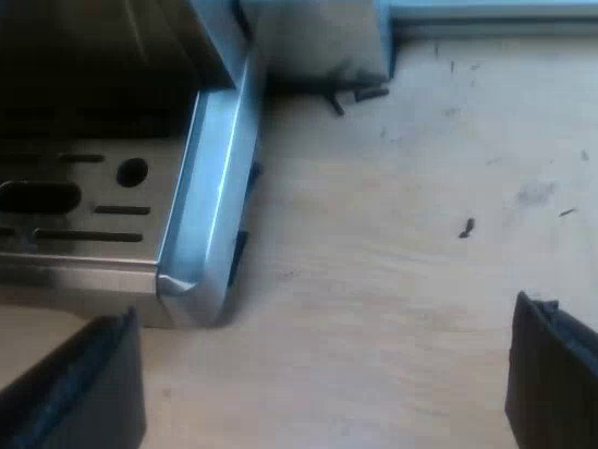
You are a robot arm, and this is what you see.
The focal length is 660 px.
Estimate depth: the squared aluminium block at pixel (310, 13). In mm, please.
391 mm, roughly.
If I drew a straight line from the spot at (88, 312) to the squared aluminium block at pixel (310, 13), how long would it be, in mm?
Approximately 224 mm.
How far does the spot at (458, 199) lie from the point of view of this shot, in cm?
About 39.9 cm.
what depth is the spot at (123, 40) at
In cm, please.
37.4 cm from the camera.
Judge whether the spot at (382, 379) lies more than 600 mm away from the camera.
No.
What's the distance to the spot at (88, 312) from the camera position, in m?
0.414 m, roughly.
